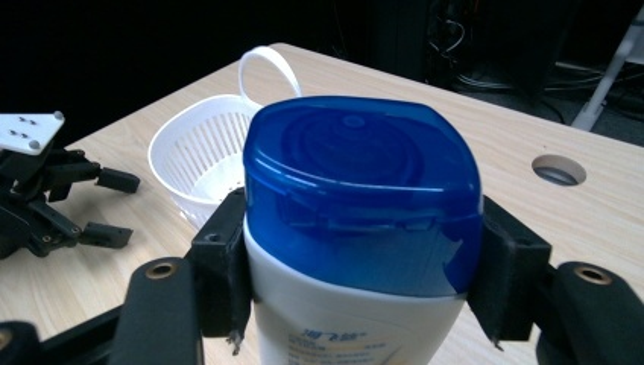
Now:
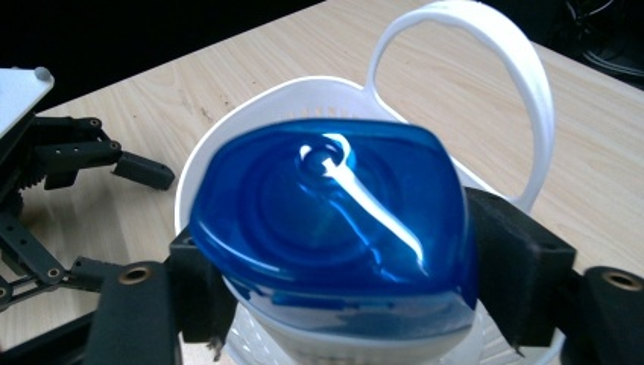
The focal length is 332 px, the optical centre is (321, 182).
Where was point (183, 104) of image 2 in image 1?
[136, 144]
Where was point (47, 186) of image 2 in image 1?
[50, 198]
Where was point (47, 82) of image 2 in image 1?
[61, 120]
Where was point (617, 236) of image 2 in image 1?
hidden
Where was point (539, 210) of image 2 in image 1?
hidden
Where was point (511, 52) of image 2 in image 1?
[275, 62]
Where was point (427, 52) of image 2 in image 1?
[304, 84]
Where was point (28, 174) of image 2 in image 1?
[45, 182]
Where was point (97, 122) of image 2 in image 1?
[82, 152]
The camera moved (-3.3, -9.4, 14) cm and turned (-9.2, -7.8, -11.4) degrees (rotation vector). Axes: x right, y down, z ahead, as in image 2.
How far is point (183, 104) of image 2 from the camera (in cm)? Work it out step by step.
Match in image 1: (136, 144)
Lens distortion: small
Without the rotation = (136, 144) rotated by (9.2, 7.8, 11.4) degrees = (201, 62)
Shift in y = 62 - 104 = -42 px
Pixels from centre = 62 - 182 = -120 px
Depth = (focal length · move down - pixels from centre · move ahead) / shift = (332 · (-9.4) - (-120) · 14) / (-42) = (-3120.8 - (-1680)) / (-42) = -1440.8 / (-42) = 34.3 cm
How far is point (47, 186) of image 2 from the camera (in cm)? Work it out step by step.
Match in image 1: (50, 198)
Lens distortion: small
Without the rotation = (50, 198) rotated by (9.2, 7.8, 11.4) degrees = (121, 100)
Shift in y = 100 - 186 = -86 px
Pixels from centre = 100 - 182 = -82 px
Depth = (focal length · move down - pixels from centre · move ahead) / shift = (332 · (-9.4) - (-82) · 14) / (-86) = (-3120.8 - (-1148)) / (-86) = -1972.8 / (-86) = 22.9 cm
